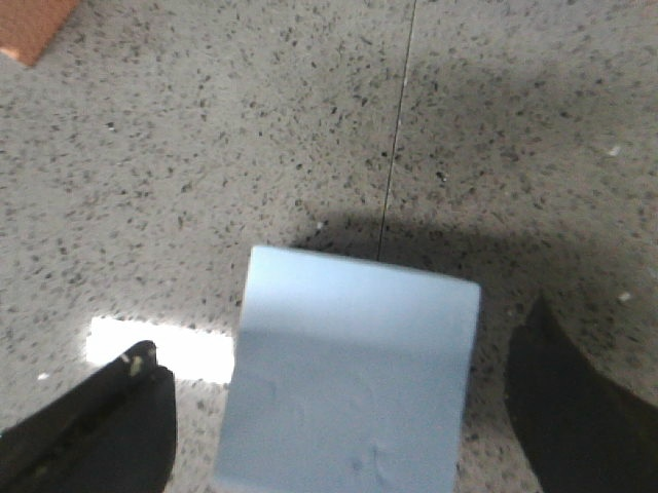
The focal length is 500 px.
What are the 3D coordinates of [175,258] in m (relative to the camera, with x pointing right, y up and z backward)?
(-0.057, -0.009, -0.192)

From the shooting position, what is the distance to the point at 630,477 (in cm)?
7.1

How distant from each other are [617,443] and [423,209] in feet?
0.393

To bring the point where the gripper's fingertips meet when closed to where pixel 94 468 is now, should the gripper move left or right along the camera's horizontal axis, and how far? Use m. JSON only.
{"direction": "left", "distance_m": 0.041}

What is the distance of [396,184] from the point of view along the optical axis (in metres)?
0.188

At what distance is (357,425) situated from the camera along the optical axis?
126 millimetres

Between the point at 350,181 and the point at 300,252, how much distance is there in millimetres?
65

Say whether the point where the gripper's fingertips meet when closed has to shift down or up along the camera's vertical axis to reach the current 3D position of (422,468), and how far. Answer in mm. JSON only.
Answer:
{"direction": "down", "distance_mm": 25}

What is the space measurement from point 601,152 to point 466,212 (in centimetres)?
5.3

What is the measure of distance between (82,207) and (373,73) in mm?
122

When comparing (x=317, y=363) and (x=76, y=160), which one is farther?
(x=76, y=160)

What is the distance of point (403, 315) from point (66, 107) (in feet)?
0.510

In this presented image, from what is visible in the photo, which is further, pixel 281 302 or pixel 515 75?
pixel 515 75

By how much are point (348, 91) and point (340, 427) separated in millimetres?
121

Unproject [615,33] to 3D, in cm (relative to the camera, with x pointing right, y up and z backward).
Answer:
(10.6, 7.4, -18.7)

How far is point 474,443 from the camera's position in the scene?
18.2 cm

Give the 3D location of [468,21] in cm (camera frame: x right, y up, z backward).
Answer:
(5.3, 8.0, -19.0)

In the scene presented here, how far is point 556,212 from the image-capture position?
18.4 centimetres

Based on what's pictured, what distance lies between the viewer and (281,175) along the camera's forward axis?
191 millimetres

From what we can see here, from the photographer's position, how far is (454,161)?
7.38 inches

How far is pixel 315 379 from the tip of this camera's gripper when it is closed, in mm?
13

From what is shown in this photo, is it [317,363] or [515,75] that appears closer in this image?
[317,363]

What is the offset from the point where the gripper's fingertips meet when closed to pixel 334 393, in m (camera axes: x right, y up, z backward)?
(-0.001, -0.008, -0.011)

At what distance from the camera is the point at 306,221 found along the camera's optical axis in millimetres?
190

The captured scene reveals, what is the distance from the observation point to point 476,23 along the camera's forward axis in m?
0.190
